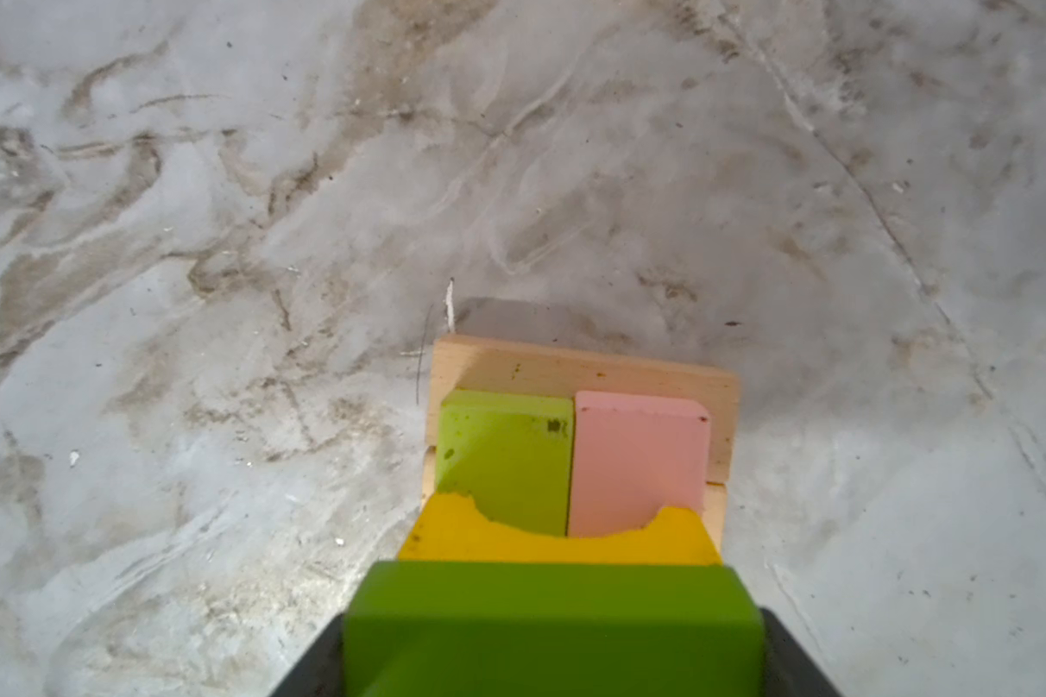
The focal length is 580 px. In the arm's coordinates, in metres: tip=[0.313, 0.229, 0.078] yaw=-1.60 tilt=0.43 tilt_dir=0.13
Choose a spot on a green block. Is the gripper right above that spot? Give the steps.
Green block: pixel (545, 687)
Spot straight below the gripper: (546, 641)
Gap right in the image ≈ 0.001 m
Gap up in the image ≈ 0.002 m
Image right, in the arm's axes = (cos(yaw), sin(yaw)) = (cos(-1.60), sin(-1.60)) = (-0.029, -1.000)
Image up, in the arm's axes = (-sin(yaw), cos(yaw)) = (1.000, -0.029)
Move = gap right × image right + gap up × image up = 0.001 × (-0.029, -1.000) + 0.002 × (1.000, -0.029) = (0.002, -0.001) m
Target = tip + move = (0.313, 0.229) + (0.002, -0.001) = (0.315, 0.228) m
Length of the move = √(0.002² + (-0.001)²) = 0.002 m
Lined up (within 0.02 m)? 0.002 < 0.02, so yes
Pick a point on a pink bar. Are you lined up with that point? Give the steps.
Pink bar: pixel (643, 438)
Spot straight below the gripper: (546, 641)
Gap right in the image ≈ 0.018 m
Gap up in the image ≈ 0.023 m
Image right, in the arm's axes = (cos(yaw), sin(yaw)) = (cos(-1.60), sin(-1.60)) = (-0.029, -1.000)
Image up, in the arm's axes = (-sin(yaw), cos(yaw)) = (1.000, -0.029)
Move = gap right × image right + gap up × image up = 0.018 × (-0.029, -1.000) + 0.023 × (1.000, -0.029) = (0.022, -0.019) m
Target = tip + move = (0.313, 0.229) + (0.022, -0.019) = (0.335, 0.210) m
Length of the move = √(0.022² + (-0.019)²) = 0.029 m
Lined up (within 0.02 m)? 0.029 ≥ 0.02, so no
